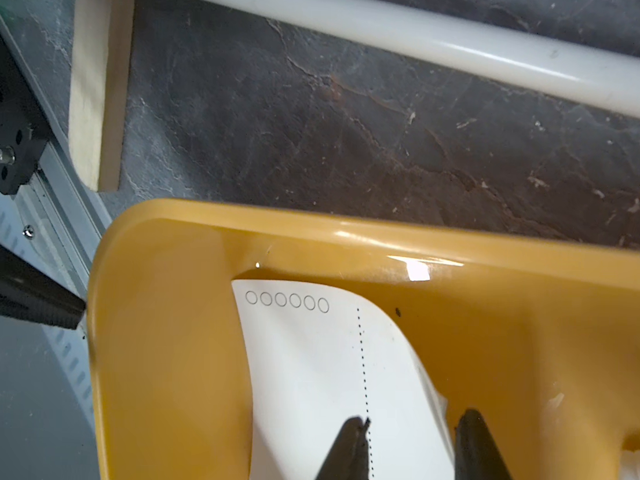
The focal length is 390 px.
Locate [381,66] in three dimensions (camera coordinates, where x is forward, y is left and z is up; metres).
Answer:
(0.147, -0.025, 0.063)

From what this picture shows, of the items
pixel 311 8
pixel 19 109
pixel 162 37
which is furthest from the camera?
pixel 19 109

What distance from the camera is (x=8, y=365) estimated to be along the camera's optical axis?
0.393 m

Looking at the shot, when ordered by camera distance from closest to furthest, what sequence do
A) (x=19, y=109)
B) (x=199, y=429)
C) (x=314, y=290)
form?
(x=314, y=290) → (x=199, y=429) → (x=19, y=109)

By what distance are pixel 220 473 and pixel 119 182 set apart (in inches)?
6.45

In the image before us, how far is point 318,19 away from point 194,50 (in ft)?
0.307

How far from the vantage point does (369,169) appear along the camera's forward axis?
15.7cm

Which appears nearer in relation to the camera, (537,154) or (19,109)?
(537,154)

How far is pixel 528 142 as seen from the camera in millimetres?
118

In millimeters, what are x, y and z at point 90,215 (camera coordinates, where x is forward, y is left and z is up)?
(290, 143, 15)

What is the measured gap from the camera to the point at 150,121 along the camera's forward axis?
0.236m

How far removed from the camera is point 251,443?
0.195 metres

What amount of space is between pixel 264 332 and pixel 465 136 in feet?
0.376

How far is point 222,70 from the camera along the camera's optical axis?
0.198m

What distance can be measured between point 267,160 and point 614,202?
14.4 cm

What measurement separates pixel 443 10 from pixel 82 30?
0.200 meters

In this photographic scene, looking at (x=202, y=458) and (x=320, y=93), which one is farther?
(x=202, y=458)

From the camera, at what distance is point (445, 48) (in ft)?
0.360

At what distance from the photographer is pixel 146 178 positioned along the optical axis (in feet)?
0.804

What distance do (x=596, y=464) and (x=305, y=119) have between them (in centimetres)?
16.3

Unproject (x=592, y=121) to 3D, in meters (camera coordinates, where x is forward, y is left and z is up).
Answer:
(0.106, -0.085, 0.035)

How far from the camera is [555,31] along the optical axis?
10.8 centimetres
